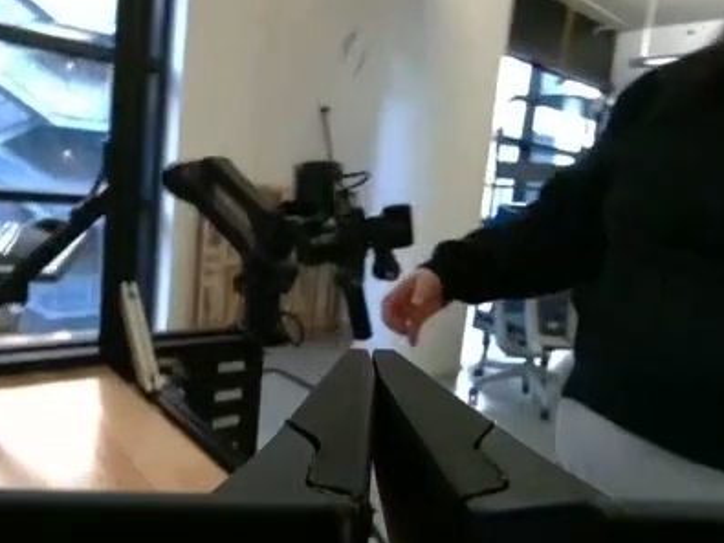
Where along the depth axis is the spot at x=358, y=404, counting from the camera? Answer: ~0.081 m
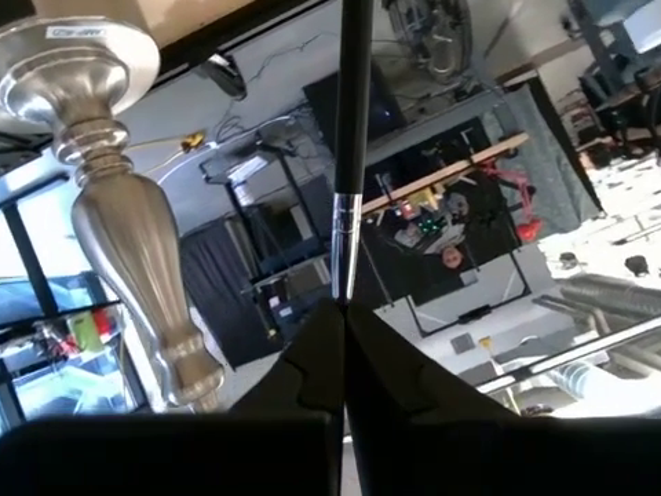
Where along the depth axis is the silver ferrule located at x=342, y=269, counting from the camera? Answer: ~0.106 m
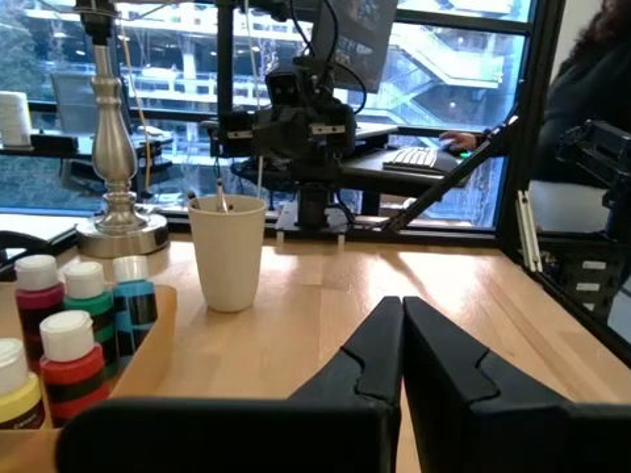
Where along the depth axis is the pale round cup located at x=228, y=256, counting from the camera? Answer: ~0.475 m
